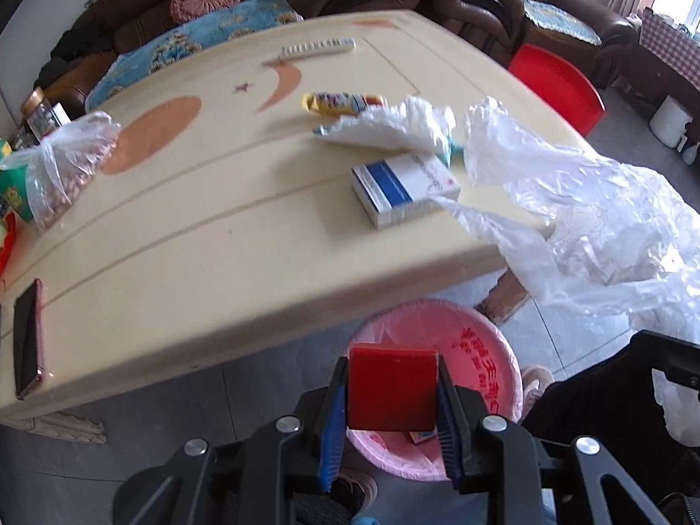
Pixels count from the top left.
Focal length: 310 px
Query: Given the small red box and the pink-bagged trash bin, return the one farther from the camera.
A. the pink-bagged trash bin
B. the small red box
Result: A.
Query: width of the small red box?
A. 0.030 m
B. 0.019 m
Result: A.
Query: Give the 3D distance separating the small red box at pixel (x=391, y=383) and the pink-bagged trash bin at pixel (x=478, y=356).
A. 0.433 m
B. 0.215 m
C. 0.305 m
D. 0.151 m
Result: A.
